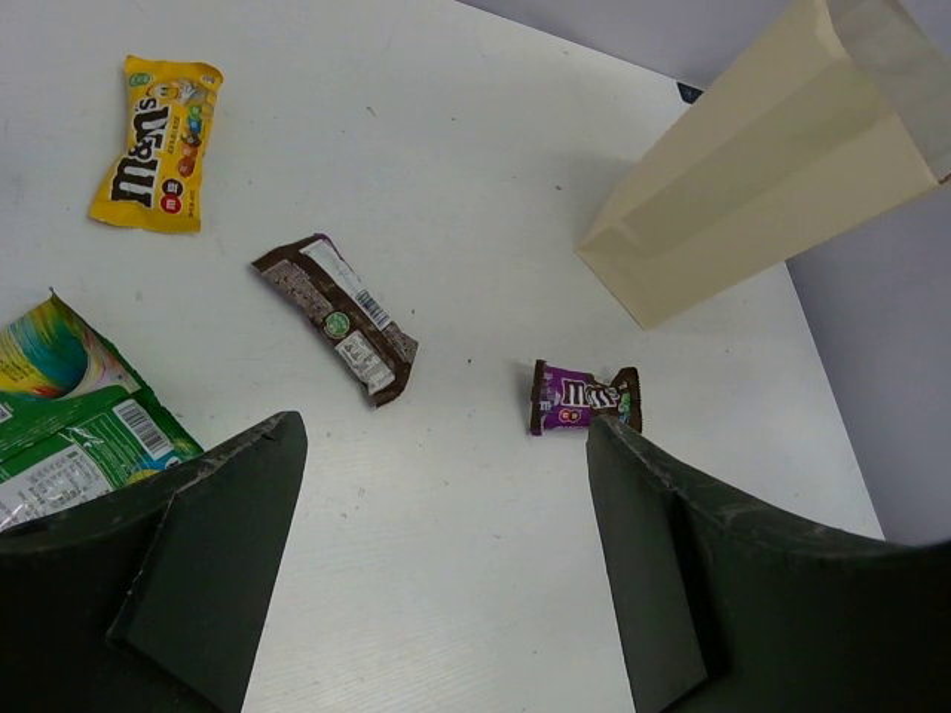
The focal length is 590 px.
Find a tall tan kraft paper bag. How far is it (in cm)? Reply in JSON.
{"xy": [823, 129], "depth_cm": 40.6}
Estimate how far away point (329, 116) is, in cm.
48.7
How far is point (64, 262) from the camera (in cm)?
35.3
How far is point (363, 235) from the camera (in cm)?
46.7
